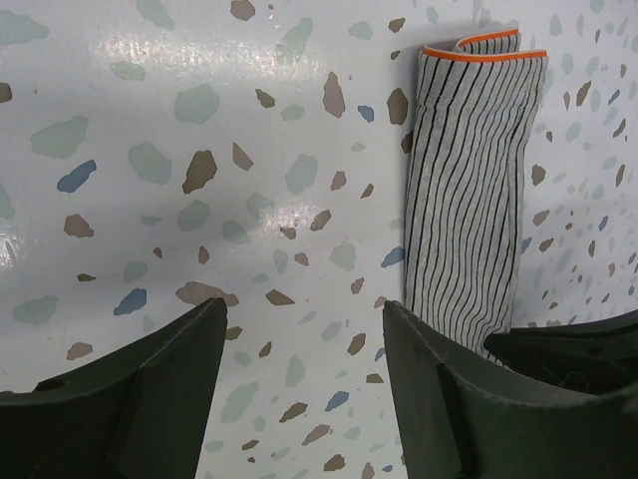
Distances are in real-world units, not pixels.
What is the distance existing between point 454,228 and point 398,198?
0.180 feet

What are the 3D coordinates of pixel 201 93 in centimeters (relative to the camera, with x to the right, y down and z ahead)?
(-5.1, -6.2, 15.9)

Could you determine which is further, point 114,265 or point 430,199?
point 430,199

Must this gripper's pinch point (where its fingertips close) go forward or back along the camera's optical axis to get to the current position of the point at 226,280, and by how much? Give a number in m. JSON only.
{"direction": "forward", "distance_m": 0.043}

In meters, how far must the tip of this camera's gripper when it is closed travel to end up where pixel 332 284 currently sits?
0.077

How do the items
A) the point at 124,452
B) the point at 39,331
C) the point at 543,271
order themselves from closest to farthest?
the point at 124,452
the point at 39,331
the point at 543,271

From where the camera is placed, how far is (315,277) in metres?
0.217

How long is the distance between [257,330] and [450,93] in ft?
0.543

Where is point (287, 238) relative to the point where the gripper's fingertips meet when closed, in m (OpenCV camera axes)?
(-0.011, -0.027, 0.052)

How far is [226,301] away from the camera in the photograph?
0.195 meters

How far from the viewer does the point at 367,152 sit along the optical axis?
20.9cm

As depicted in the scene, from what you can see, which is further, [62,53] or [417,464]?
[62,53]

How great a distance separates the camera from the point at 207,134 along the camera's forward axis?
16.5 centimetres

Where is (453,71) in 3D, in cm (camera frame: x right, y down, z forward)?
(6.7, -9.0, 20.2)

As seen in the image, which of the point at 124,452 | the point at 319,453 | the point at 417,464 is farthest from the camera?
the point at 319,453

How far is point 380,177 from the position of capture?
0.218 metres

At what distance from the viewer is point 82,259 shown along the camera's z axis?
15.6 centimetres

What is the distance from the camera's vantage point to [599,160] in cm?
32.9

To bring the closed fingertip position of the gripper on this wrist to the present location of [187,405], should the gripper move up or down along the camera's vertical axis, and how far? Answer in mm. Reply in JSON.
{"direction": "down", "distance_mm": 20}

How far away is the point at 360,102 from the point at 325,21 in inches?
1.59

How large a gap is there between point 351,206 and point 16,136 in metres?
0.147

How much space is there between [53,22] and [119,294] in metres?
0.104

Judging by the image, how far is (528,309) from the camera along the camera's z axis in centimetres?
34.6

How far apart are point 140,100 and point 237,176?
1.94 inches

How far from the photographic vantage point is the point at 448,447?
0.074 meters

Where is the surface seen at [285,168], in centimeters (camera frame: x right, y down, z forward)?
(-1.9, -3.6, 18.8)

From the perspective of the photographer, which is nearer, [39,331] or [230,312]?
[39,331]
